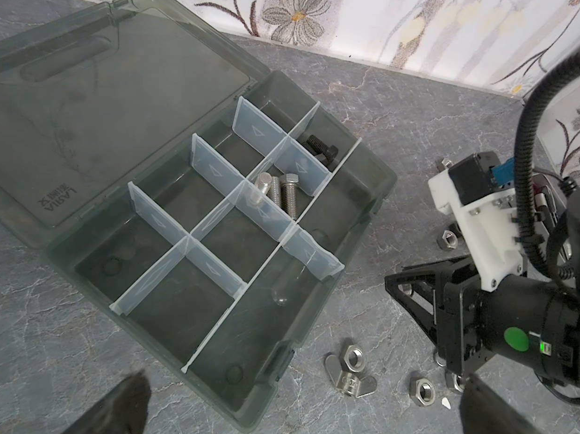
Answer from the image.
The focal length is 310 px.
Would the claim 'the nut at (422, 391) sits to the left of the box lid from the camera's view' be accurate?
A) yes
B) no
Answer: B
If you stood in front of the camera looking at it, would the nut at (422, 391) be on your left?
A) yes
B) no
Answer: A
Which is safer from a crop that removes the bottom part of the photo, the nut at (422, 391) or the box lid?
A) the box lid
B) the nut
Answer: A
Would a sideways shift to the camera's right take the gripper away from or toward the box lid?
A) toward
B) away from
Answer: B
